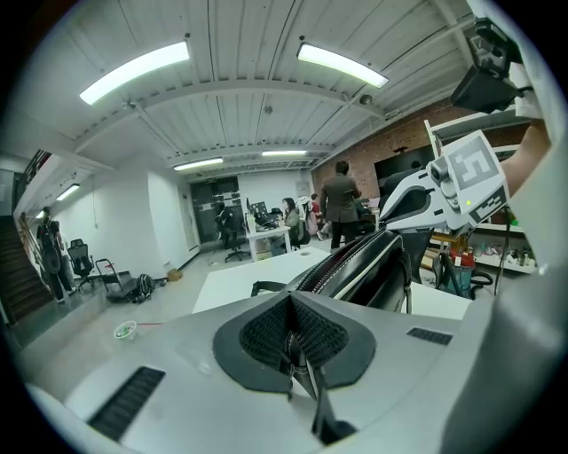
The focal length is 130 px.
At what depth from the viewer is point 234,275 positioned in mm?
546

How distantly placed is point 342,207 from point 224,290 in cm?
163.5

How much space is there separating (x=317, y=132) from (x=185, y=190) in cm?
431.5

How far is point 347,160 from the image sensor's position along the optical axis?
339.9cm

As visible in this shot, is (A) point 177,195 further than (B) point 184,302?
Yes

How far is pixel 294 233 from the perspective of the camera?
87.59 inches

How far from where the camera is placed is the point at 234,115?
6.173 feet

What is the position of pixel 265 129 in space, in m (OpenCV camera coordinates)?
(-0.450, -2.132, 2.504)

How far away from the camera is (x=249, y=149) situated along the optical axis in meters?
3.094

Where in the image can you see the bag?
(365,267)

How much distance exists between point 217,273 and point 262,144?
3558 mm

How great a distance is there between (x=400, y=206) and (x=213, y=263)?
358.7 centimetres

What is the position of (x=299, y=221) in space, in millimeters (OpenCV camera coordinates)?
(217, -99, 2226)

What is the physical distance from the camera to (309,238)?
2.379 m

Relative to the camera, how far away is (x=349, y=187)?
1.579 m

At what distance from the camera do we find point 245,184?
436.4cm

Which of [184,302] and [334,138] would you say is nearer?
[184,302]

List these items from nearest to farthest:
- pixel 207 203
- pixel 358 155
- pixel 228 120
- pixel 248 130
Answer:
pixel 228 120, pixel 248 130, pixel 358 155, pixel 207 203
